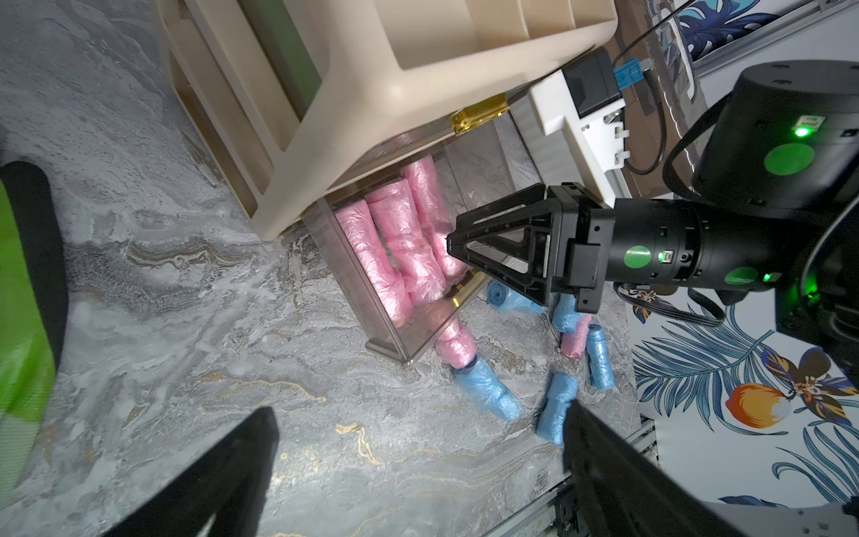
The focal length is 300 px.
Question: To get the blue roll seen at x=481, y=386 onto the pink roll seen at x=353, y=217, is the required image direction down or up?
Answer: up

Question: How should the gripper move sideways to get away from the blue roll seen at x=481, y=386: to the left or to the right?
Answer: left

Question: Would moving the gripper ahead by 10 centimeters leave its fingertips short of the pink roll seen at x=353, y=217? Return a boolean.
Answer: True

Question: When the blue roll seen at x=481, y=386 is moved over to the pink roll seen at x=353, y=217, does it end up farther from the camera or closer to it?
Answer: closer

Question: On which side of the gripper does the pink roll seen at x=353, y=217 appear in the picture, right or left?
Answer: left

